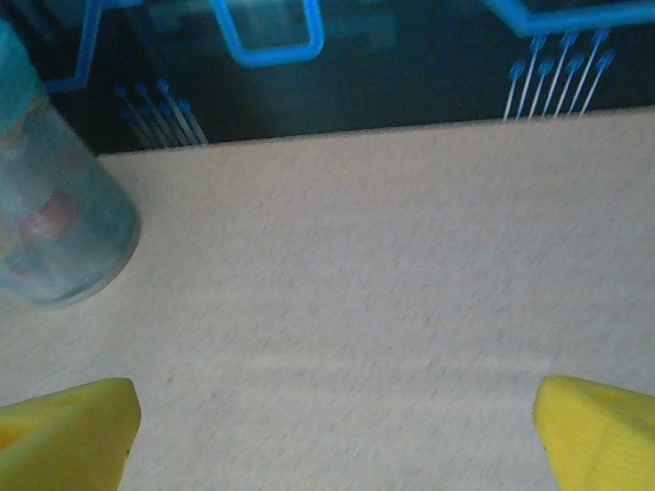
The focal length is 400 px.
<question>Is the camera more than 1 metre away from the round translucent pale-blue bin located at (51, 226)?</question>
<answer>No</answer>
<question>Would you say the spot at (401, 85) lies more than 1 metre from where the camera is?</question>
<answer>No</answer>
<question>Please report the distance between the lens and the spot at (374, 474). No need to be exact. Tell me briefly.</question>
<answer>The distance from the camera to the spot at (374, 474) is 0.40 metres.</answer>
<question>In terms of distance from the camera, does the spot at (139, 394) exceed the spot at (429, 147)?</question>
<answer>No</answer>
<question>the depth at the spot at (551, 262)? No need to be exact. Tell me briefly.</question>
<answer>The distance between the lens and the spot at (551, 262) is 0.49 metres.</answer>
<question>What distance separates the spot at (281, 326) from the camera? No need to be exact. Tell me briefly.</question>
<answer>The estimated depth of the spot at (281, 326) from the camera is 0.50 metres.</answer>
